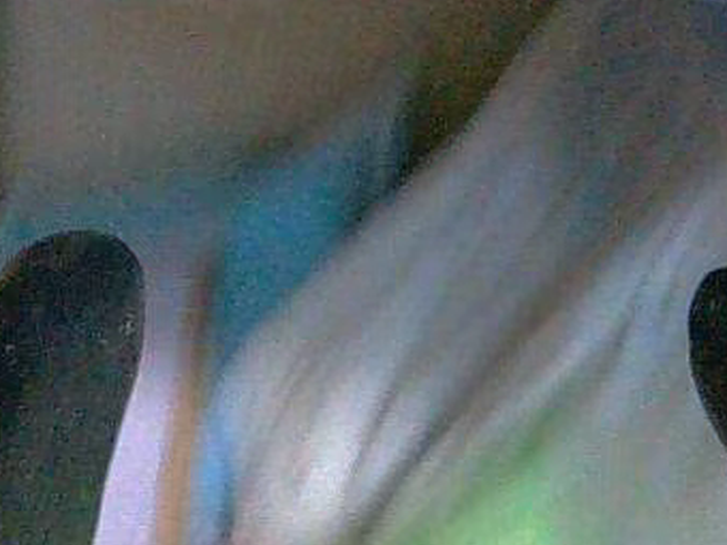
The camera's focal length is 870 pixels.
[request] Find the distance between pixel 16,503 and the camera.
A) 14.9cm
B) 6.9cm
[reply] B)
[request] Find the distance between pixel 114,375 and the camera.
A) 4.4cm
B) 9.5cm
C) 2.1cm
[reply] B)
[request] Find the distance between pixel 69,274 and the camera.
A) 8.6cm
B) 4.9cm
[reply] A)
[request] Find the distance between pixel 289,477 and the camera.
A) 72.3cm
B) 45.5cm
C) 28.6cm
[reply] B)
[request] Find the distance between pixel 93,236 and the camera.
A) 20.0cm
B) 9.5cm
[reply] B)
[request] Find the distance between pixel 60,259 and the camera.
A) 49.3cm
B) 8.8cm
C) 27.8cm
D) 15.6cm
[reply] B)
